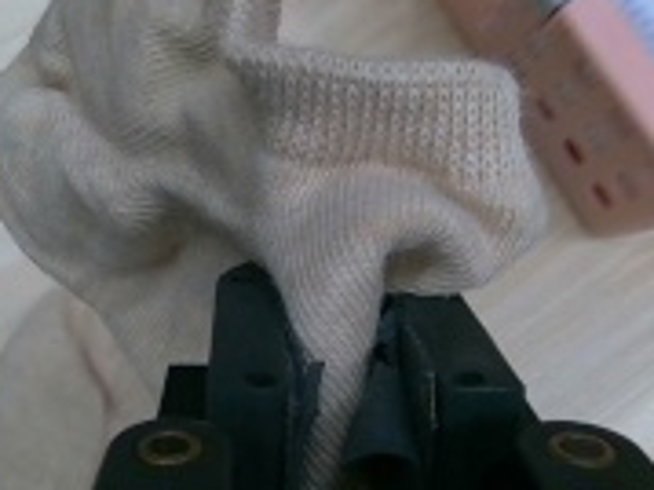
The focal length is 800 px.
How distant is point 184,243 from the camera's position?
115 millimetres

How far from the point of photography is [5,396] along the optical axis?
0.761 feet

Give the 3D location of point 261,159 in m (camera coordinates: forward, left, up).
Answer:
(0.096, 0.008, 0.010)

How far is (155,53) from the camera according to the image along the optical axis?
0.101 meters

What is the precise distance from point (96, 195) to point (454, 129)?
4.8 centimetres

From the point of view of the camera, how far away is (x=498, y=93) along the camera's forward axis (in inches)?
3.57

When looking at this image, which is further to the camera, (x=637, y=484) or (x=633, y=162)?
(x=633, y=162)

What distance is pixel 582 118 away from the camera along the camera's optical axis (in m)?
0.223

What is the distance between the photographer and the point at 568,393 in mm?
251

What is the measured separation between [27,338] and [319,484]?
17.2 cm

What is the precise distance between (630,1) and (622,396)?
12.3 centimetres

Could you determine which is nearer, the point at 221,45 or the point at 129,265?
the point at 221,45

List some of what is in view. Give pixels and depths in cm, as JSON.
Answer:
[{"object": "pink basket", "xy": [652, 122], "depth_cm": 17.5}, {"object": "sock", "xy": [290, 159], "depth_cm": 9.4}]

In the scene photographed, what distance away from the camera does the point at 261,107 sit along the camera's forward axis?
94mm

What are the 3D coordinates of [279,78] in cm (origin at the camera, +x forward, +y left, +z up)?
(9.1, 0.6, 1.9)

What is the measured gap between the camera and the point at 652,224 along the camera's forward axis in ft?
0.728

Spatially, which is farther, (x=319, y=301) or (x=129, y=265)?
(x=129, y=265)

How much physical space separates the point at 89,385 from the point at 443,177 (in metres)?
0.174
